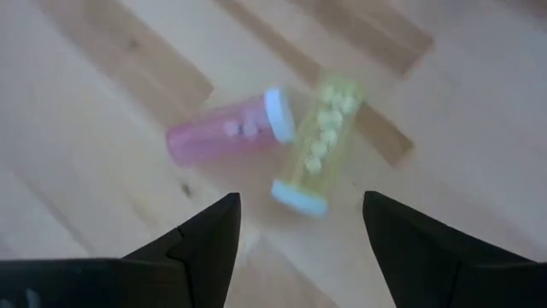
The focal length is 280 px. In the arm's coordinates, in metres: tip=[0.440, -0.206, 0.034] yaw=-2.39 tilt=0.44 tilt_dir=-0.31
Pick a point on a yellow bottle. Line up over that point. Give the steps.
Yellow bottle: pixel (320, 145)
Going straight down, the gripper lands at: (305, 201)
Offset right in the picture: about 0.005 m
Offset up in the picture: about 0.026 m
Picture right, in the arm's axes = (cos(yaw), sin(yaw)) = (cos(-2.39), sin(-2.39)) = (-0.731, -0.683)
Picture up, in the arm's axes = (-sin(yaw), cos(yaw)) = (0.683, -0.731)
Move = offset right * picture right + offset up * picture up = 0.005 * (-0.731, -0.683) + 0.026 * (0.683, -0.731) = (0.014, -0.022) m
Goal = tip + move = (0.440, -0.206) + (0.014, -0.022) = (0.454, -0.228) m
Distance to move = sqrt(0.014^2 + (-0.022)^2) = 0.026 m
Lined up before moving (within 0.02 m)? 0.026 >= 0.02, so no
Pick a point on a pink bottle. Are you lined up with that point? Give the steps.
Pink bottle: pixel (226, 137)
Going straight down, the gripper lands at: (305, 201)
Offset right in the picture: about -0.046 m
Offset up in the picture: about 0.031 m
Picture right, in the arm's axes = (cos(yaw), sin(yaw)) = (cos(-2.39), sin(-2.39)) = (-0.731, -0.683)
Picture up, in the arm's axes = (-sin(yaw), cos(yaw)) = (0.683, -0.731)
Move = offset right * picture right + offset up * picture up = -0.046 * (-0.731, -0.683) + 0.031 * (0.683, -0.731) = (0.055, 0.009) m
Goal = tip + move = (0.440, -0.206) + (0.055, 0.009) = (0.495, -0.197) m
Distance to move = sqrt(0.055^2 + 0.009^2) = 0.056 m
Lined up (within 0.02 m)? 0.056 >= 0.02, so no
